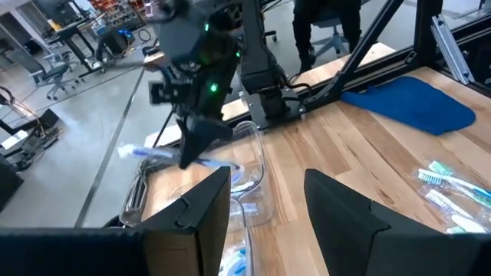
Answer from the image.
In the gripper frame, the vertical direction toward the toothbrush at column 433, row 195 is down.
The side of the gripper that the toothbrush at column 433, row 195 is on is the right.
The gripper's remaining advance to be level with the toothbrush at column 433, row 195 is 21.6 cm.
